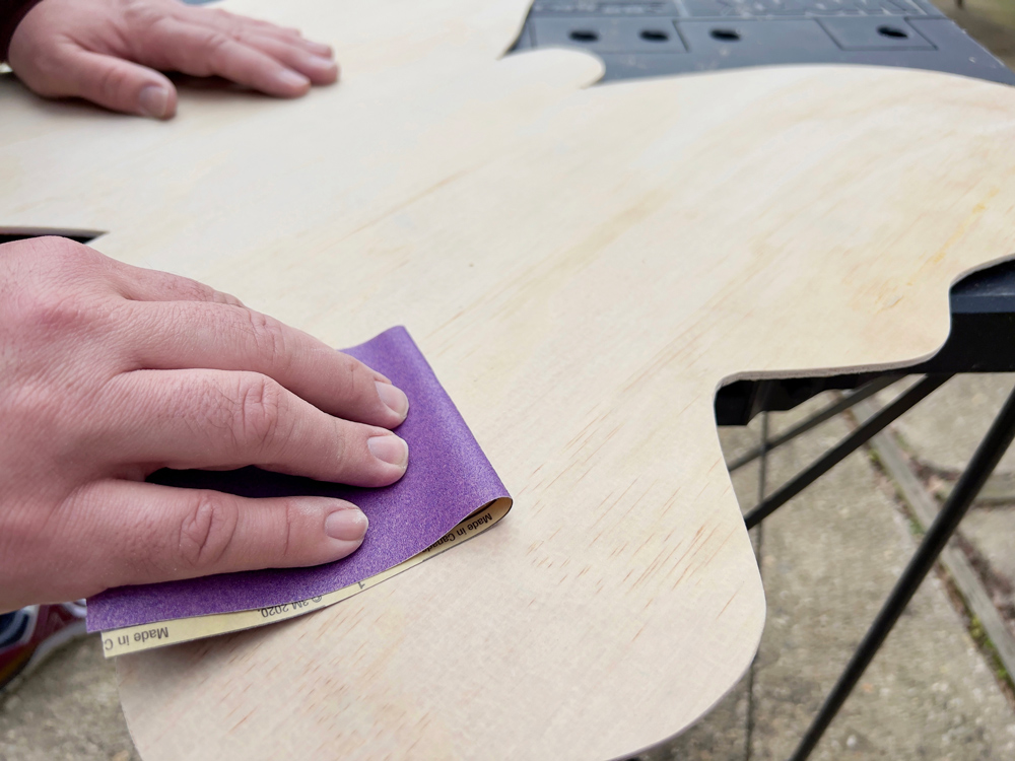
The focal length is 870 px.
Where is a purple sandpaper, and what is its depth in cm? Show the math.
Pixel: (390, 507)
Opposite edges: (88, 629), (469, 431)
Size in the image = √((469 − 88)² + (629 − 431)²) = 429 px
Real size ≈ 11.5 cm
Distance from the camera = focal length × real size ÷ size in the image = 870 × 11.5 ÷ 429 = 23.3 cm
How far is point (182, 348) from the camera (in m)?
0.23
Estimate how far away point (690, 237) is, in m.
0.32
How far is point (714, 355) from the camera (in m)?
0.28
